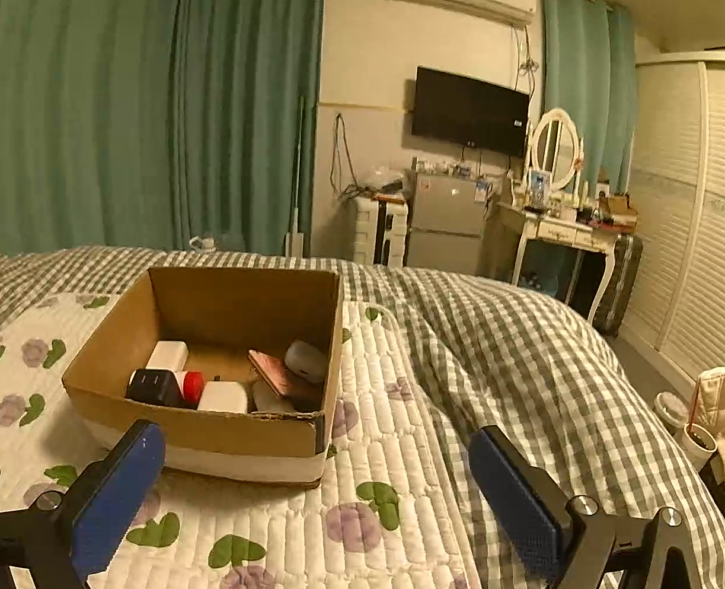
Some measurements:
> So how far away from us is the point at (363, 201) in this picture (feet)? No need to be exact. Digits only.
6
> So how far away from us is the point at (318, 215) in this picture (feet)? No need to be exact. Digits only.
7
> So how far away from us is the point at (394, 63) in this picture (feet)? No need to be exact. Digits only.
6
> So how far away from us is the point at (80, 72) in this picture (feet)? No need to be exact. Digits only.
3
